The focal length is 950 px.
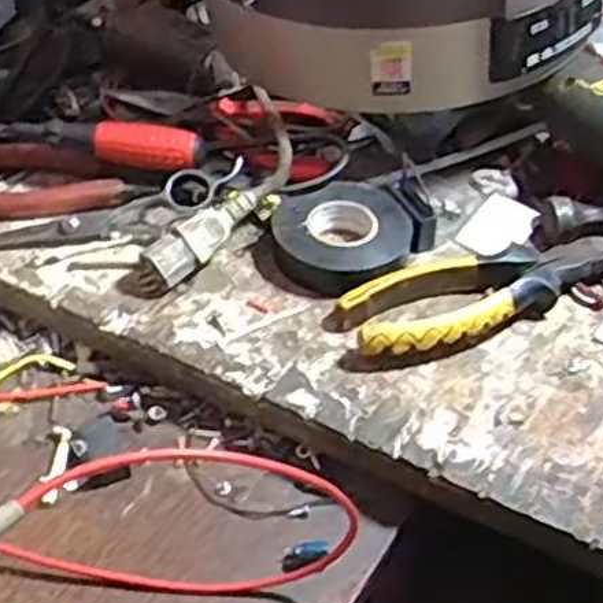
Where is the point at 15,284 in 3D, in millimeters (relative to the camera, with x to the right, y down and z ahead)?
(-144, -8, 485)

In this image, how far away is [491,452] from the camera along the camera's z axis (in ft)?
1.380

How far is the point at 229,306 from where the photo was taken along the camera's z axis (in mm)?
481

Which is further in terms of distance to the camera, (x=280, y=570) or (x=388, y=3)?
(x=388, y=3)

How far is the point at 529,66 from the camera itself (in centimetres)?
50.0

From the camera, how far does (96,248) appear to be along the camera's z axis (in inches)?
20.18

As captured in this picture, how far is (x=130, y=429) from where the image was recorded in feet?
1.503

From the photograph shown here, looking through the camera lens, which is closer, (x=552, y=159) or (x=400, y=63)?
(x=400, y=63)

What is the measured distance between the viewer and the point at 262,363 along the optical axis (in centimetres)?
45.5

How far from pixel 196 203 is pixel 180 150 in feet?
0.104

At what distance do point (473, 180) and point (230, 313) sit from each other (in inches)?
7.24

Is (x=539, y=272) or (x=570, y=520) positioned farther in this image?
(x=539, y=272)

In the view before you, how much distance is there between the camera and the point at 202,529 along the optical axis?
1.384 feet

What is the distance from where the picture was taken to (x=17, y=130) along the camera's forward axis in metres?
0.529

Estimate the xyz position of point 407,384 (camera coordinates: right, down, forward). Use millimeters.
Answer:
(51, 39, 448)

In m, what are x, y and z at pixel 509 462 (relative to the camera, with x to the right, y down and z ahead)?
(0.093, 0.072, 0.417)

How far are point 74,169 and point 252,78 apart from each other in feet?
0.371

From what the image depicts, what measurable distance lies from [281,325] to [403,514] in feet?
0.362

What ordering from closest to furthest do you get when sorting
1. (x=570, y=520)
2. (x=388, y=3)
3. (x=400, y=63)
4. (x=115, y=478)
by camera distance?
(x=570, y=520)
(x=115, y=478)
(x=400, y=63)
(x=388, y=3)

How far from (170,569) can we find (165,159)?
8.65 inches

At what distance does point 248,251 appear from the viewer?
0.509 metres

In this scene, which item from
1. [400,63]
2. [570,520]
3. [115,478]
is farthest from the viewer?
[400,63]

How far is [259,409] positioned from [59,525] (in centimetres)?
10.2
